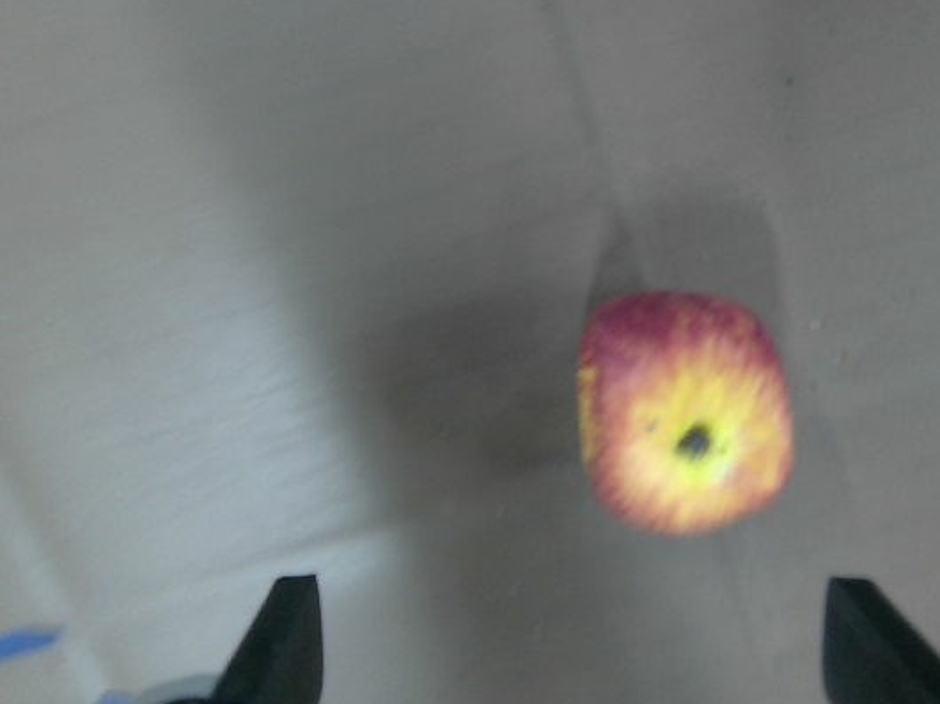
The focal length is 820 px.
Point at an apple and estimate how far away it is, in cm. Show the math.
Position in the image: (681, 382)
Endpoints: (685, 293), (685, 534)
Size in pixels = 534 - 293 = 241 px
Actual size ≈ 7.2 cm
Depth = focal length * actual size / size in pixels = 820 * 7.2 / 241 = 24.5 cm
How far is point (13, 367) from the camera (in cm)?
29.8
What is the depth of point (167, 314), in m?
0.294
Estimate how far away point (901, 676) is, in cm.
11.6
